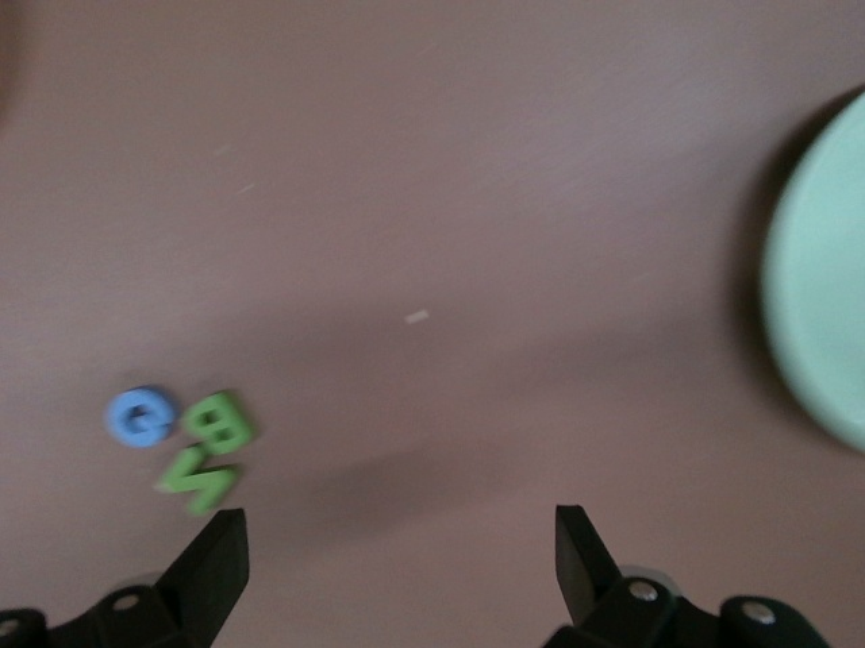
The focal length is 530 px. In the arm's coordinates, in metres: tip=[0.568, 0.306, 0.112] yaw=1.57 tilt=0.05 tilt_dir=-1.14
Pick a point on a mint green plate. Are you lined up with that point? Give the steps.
Mint green plate: at (815, 243)
Going straight down, the gripper lands at: (422, 409)
Error right in the picture ≈ 0.197 m
Error up in the picture ≈ 0.085 m
Picture right, in the arm's axes = (cos(yaw), sin(yaw)) = (cos(1.57), sin(1.57)) = (0.001, 1.000)
Picture up, in the arm's axes = (-sin(yaw), cos(yaw)) = (-1.000, 0.001)
Move = error right × picture right + error up × picture up = 0.197 × (0.001, 1.000) + 0.085 × (-1.000, 0.001) = (-0.085, 0.197) m
Goal = tip + move = (0.568, 0.306) + (-0.085, 0.197) = (0.483, 0.503) m
Distance to move = √((-0.085)² + 0.197²) = 0.215 m
Lined up (within 0.02 m)? 0.215 ≥ 0.02, so no
